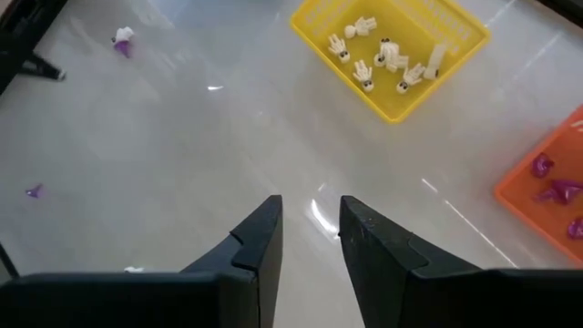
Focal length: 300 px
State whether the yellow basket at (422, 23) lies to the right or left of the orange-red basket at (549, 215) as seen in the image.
left
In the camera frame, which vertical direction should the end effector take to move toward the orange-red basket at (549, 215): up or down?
down
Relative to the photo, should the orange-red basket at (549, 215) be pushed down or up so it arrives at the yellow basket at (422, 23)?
up
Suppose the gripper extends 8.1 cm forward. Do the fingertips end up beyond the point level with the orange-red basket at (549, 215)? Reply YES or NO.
NO
